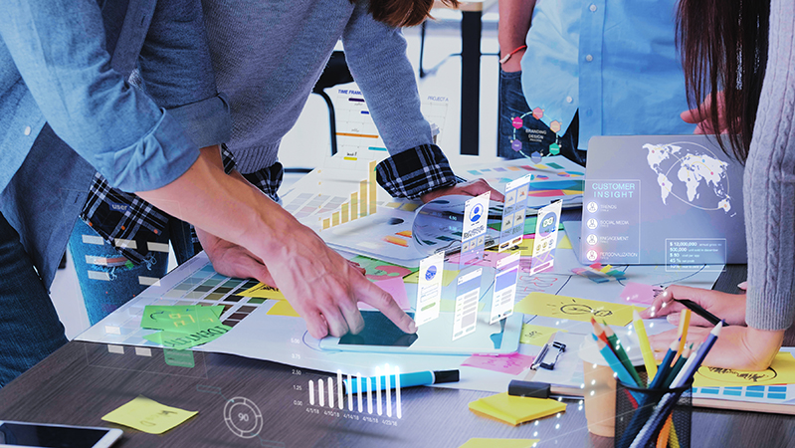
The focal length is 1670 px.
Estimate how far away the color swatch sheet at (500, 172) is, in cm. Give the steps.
Edge pixels: (455, 171), (584, 167)
Real size across the view: about 20.7 cm
Size in pixels = sqrt((584 - 455)^2 + (171 - 167)^2) = 129 px
Depth = focal length * real size / size in pixels = 1670 * 20.7 / 129 = 268.0 cm
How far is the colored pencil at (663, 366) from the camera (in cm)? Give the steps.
Edge pixels: (678, 338), (653, 388)
Real size across the view: about 6.1 cm
Size in pixels = sqrt((678 - 653)^2 + (388 - 338)^2) = 56 px
Depth = focal length * real size / size in pixels = 1670 * 6.1 / 56 = 181.9 cm
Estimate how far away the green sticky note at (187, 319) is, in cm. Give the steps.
Edge pixels: (140, 323), (221, 323)
Real size across the view: about 10.5 cm
Size in pixels = 221 - 140 = 81 px
Depth = focal length * real size / size in pixels = 1670 * 10.5 / 81 = 216.5 cm
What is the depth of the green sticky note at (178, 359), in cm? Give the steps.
Edge pixels: (164, 357), (194, 359)
Real size across the view: about 3.7 cm
Size in pixels = sqrt((194 - 164)^2 + (359 - 357)^2) = 30 px
Depth = focal length * real size / size in pixels = 1670 * 3.7 / 30 = 206.0 cm
